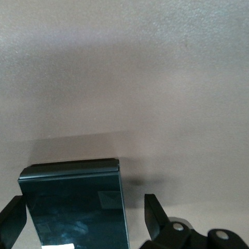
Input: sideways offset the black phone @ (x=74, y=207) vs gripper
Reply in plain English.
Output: Compared with the fingertips, the black phone @ (x=74, y=207) sits off to the side by 0.006 m to the left.
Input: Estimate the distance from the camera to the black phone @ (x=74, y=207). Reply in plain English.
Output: The depth of the black phone @ (x=74, y=207) is 0.140 m.
